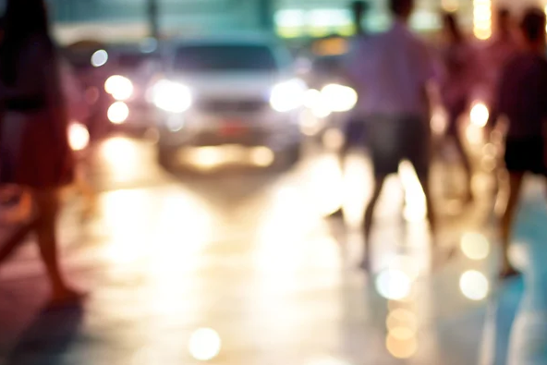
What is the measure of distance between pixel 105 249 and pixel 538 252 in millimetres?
3600

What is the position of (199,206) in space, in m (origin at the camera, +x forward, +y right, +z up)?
(10.59, -0.80, -0.26)

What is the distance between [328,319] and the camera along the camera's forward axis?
617 centimetres

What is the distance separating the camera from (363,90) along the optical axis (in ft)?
24.0

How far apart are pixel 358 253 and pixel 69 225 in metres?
3.10

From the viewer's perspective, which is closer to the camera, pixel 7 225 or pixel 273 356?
pixel 273 356

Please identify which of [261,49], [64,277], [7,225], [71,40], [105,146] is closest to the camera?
[64,277]

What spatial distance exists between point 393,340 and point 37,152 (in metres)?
2.63

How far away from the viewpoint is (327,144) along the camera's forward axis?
1667cm

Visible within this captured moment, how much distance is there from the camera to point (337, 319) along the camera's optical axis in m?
6.16

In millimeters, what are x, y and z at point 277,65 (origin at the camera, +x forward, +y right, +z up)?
(13937, 59, 1652)

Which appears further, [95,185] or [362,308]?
[95,185]

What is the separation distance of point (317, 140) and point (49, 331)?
11.5 meters

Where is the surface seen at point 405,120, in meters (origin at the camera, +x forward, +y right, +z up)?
(7.20, 0.96, 0.45)

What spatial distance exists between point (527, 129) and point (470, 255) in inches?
53.5

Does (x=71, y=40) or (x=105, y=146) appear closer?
(x=105, y=146)

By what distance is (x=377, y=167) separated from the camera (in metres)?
7.39

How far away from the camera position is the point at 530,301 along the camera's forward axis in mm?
6354

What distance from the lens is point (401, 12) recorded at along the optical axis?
23.6 ft

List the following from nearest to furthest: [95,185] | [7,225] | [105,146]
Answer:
1. [7,225]
2. [95,185]
3. [105,146]

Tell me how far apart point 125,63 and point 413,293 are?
593 inches

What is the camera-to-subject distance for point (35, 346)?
18.7ft

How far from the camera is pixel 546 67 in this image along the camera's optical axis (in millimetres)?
6826
